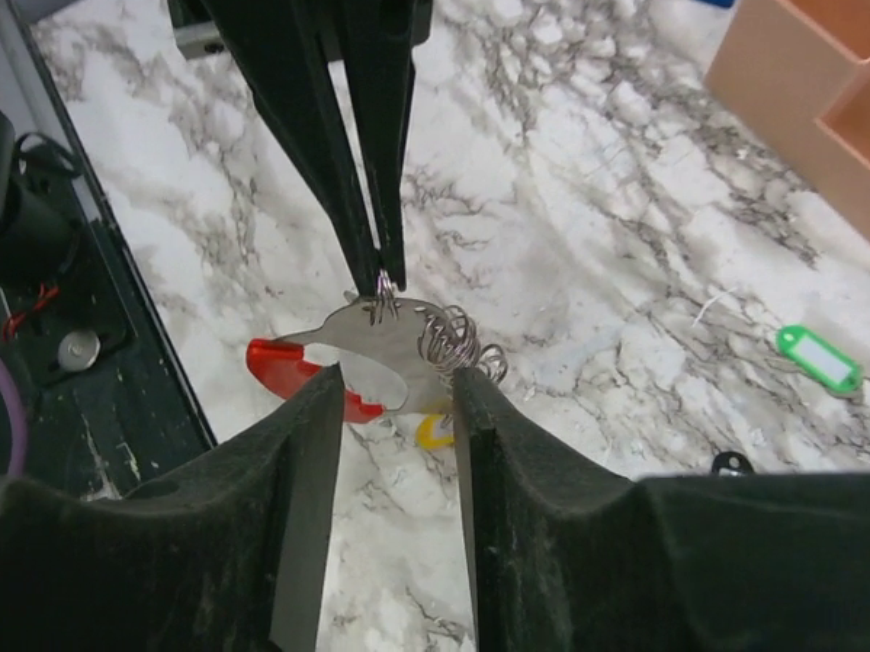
Question: Suppose a detector swapped the horizontal pixel positions of the red clip at (278, 365) and the yellow-tagged key at (436, 430), with x growing rightward. Would the x-value it gives the yellow-tagged key at (436, 430) be too large or too small?
Answer: too small

Question: If a cover slid in from the right edge of the image, would the yellow-tagged key at (436, 430) be hidden before or after the red clip at (278, 365)?
Answer: before

Question: To bring the camera into contact with one of the yellow-tagged key at (436, 430) or the red clip at (278, 365), which needs more travel?
Answer: the yellow-tagged key

